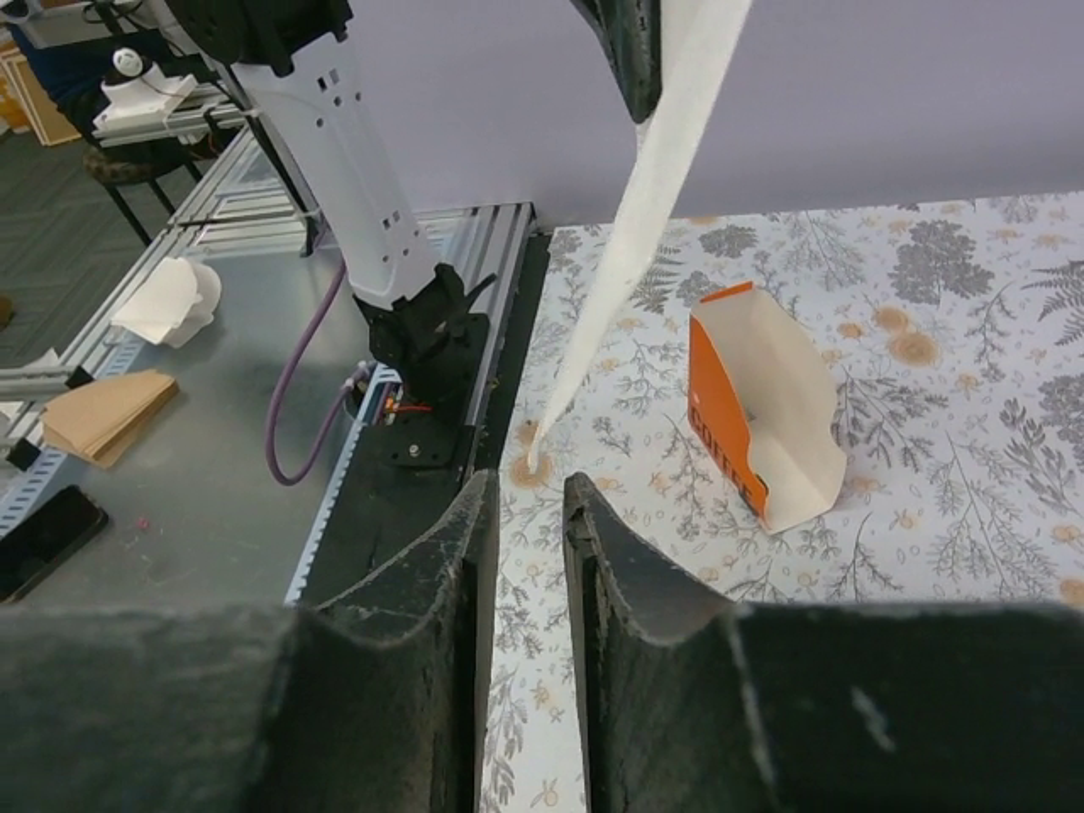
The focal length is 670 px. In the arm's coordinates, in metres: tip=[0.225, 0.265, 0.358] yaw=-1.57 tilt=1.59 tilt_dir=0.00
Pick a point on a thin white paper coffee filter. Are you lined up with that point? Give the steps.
Thin white paper coffee filter: pixel (690, 92)
Spot straight below the gripper: (627, 795)
Offset right in the picture ≈ 0.043 m
Offset up in the picture ≈ 0.046 m
Picture right, in the arm's axes = (cos(yaw), sin(yaw)) = (cos(-1.57), sin(-1.57)) = (0.001, -1.000)
Picture up, in the arm's axes = (-sin(yaw), cos(yaw)) = (1.000, 0.001)
Move = offset right × picture right + offset up × picture up = 0.043 × (0.001, -1.000) + 0.046 × (1.000, 0.001) = (0.046, -0.043) m
Goal = tip + move = (0.225, 0.265) + (0.046, -0.043) = (0.271, 0.222) m
Length of the move = √(0.046² + (-0.043)²) = 0.063 m
Lined up (within 0.02 m)? 0.063 ≥ 0.02, so no
